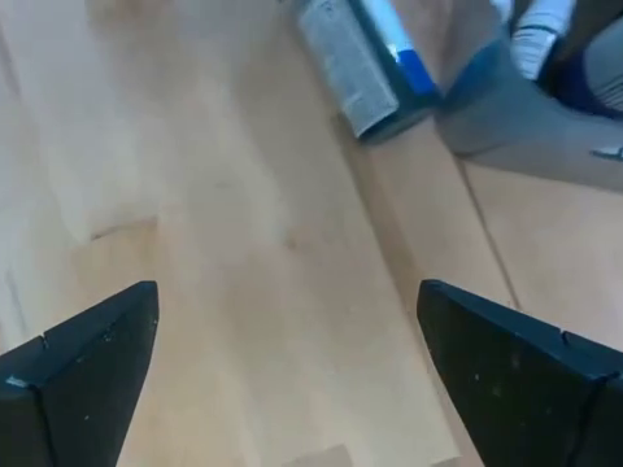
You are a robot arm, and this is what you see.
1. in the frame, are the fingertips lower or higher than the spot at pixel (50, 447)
higher
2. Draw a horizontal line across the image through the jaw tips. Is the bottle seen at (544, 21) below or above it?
above
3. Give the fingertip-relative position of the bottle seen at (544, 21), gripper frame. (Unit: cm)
right by 9.9 centimetres, up by 7.6 centimetres and forward by 8.4 centimetres
